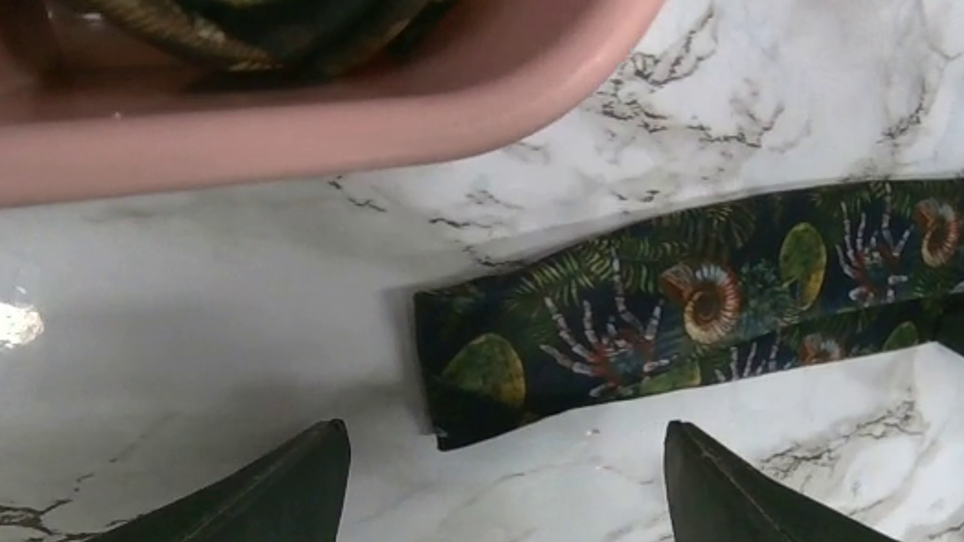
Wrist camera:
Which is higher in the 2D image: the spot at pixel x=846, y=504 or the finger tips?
the finger tips
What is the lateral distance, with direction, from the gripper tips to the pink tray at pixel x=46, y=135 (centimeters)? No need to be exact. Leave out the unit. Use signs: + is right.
-3
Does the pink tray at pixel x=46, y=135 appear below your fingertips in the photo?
no
